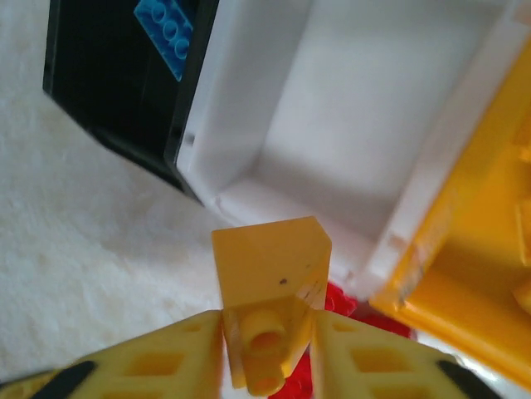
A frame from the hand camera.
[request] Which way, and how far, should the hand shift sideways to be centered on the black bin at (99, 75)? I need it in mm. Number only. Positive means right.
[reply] -123
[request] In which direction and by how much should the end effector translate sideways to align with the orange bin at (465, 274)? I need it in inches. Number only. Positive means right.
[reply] 4.7
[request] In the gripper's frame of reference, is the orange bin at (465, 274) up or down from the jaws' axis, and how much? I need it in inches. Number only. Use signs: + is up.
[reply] -2.0
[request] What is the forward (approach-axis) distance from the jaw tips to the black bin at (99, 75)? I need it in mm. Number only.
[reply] 187
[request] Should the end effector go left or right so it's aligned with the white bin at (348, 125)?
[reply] right
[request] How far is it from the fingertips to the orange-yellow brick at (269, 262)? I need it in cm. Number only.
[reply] 2.1
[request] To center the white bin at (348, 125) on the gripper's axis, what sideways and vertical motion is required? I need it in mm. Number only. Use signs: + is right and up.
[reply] 54, 26
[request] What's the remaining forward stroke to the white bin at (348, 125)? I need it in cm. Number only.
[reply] 14.2
